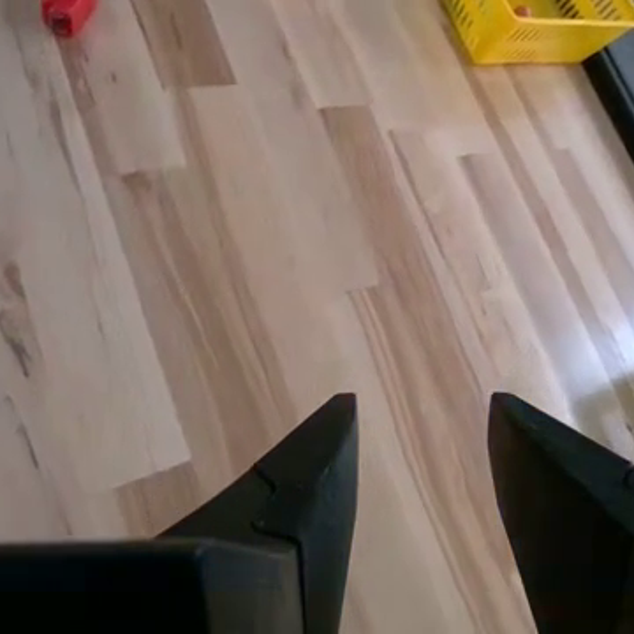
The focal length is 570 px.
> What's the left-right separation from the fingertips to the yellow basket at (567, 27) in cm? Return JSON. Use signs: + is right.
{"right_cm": 12.8}
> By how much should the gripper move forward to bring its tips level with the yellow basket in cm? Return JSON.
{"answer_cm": 36.6}
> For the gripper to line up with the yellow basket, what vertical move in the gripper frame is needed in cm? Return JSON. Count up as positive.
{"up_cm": 10.8}
